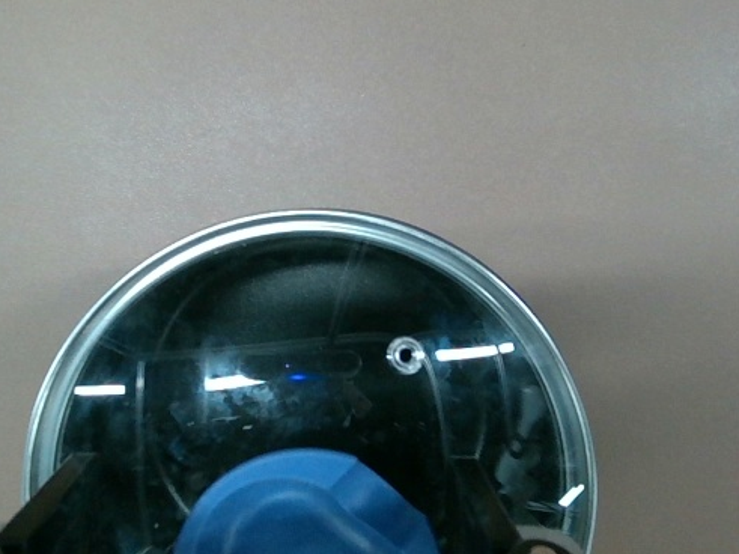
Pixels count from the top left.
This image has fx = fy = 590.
how far should the hand go to the side and up or down to be in front of the lid seen at (343, 331)
Right 20 mm, up 35 mm.

Along the gripper's pointing direction, how far is the fingertip plane from the lid seen at (343, 331)?
17 mm.

